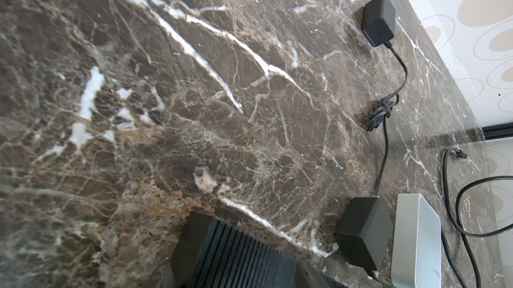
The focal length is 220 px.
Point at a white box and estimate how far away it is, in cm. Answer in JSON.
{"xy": [415, 260], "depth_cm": 22.8}
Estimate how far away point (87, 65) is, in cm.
10.9
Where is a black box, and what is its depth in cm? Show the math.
Location: (364, 229)
Edges: (351, 263), (376, 197)
Apparent size = √((376 − 351)² + (263 − 197)²) = 71 px
Physical size ≈ 6.0 cm
Distance from the camera = focal length × physical size ÷ apparent size = 220 × 6.0 ÷ 71 = 18.6 cm
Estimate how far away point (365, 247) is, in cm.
17.6
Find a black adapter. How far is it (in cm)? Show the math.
Location: (377, 27)
Edges: (368, 2), (390, 39)
Apparent size = √((390 − 368)² + (39 − 2)²) = 43 px
Physical size ≈ 5.6 cm
Distance from the camera = focal length × physical size ÷ apparent size = 220 × 5.6 ÷ 43 = 28.7 cm
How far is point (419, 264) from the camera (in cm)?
23.0
